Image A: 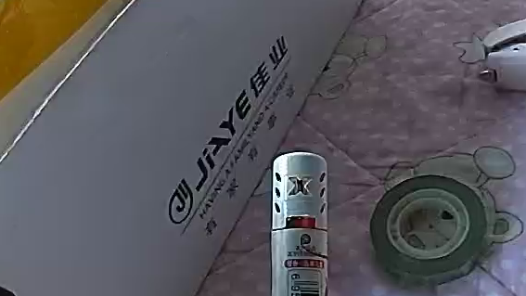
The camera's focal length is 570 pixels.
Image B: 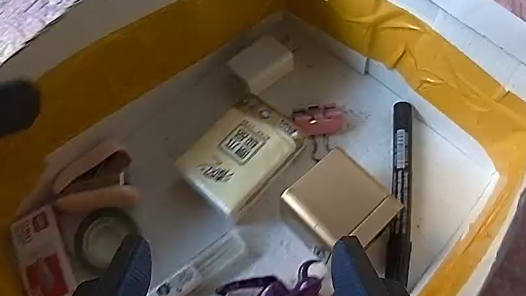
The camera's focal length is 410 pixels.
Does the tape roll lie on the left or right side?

Left

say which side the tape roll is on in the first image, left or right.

Right

